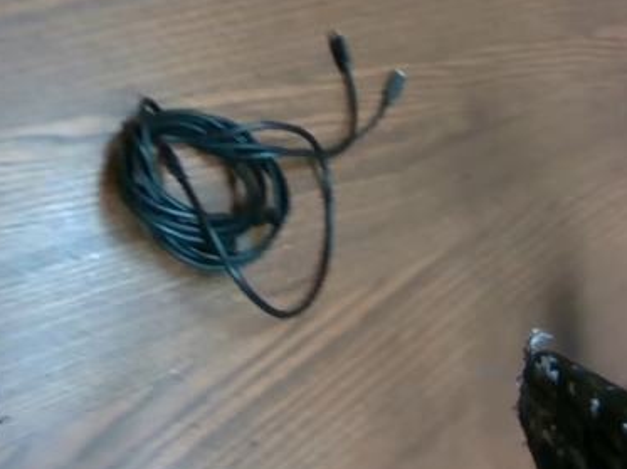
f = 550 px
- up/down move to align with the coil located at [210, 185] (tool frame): down: 9.2 cm
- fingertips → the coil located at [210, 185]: 27.1 cm
